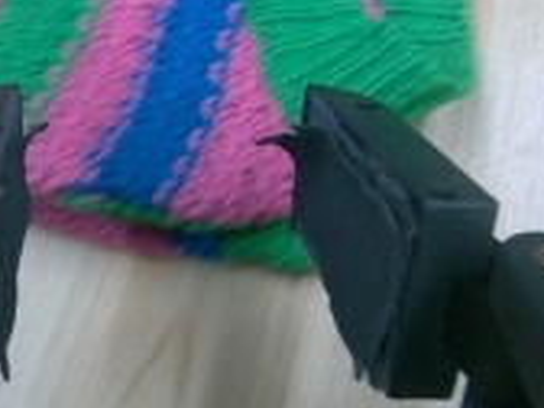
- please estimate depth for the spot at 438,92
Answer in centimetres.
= 14.3
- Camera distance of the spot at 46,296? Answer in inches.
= 5.0
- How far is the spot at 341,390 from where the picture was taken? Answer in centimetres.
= 12.8
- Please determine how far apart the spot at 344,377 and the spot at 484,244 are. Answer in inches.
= 2.2
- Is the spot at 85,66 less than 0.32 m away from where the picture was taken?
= yes
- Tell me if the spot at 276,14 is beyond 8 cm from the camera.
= yes
